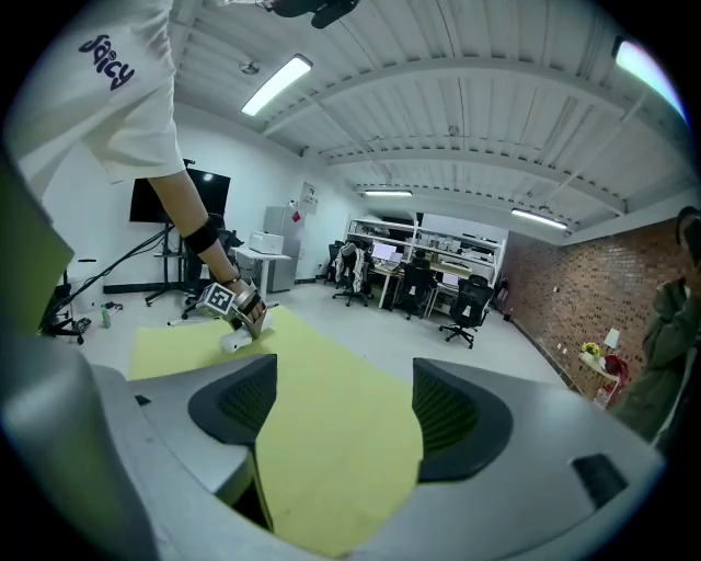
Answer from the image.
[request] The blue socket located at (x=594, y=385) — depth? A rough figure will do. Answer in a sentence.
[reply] The camera can't see the blue socket from here.
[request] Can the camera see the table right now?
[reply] yes
